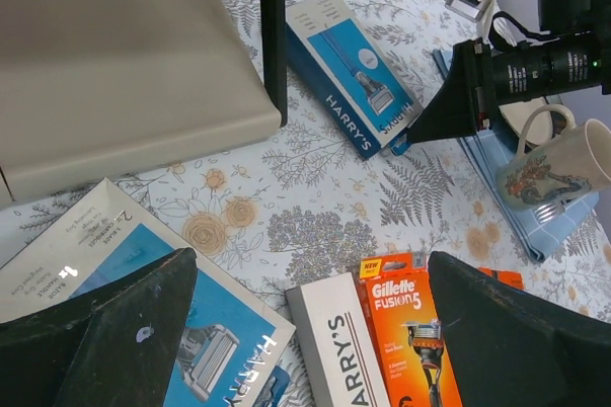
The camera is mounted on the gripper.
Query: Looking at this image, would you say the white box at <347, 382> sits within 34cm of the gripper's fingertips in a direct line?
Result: yes
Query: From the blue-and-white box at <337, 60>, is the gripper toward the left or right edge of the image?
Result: left
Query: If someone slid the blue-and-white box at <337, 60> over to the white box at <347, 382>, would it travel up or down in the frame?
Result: down
